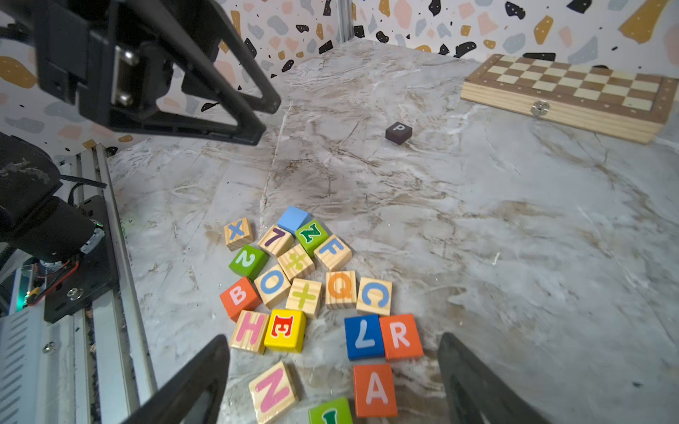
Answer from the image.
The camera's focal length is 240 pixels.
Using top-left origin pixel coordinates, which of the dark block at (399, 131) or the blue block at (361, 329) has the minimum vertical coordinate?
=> The dark block
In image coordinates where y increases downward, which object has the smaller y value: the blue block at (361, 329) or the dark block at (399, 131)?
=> The dark block
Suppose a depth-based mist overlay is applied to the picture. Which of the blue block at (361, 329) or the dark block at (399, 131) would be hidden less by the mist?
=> The blue block
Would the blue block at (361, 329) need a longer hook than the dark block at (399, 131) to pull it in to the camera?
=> No
